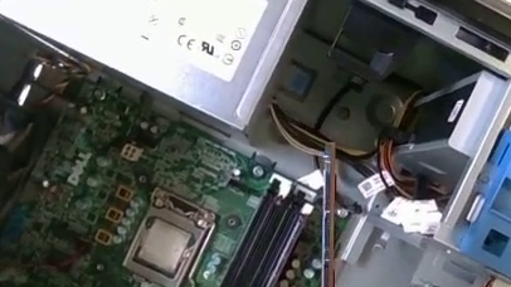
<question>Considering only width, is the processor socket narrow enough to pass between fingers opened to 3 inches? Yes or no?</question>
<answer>Yes.</answer>
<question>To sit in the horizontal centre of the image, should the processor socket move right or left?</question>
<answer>Right.</answer>
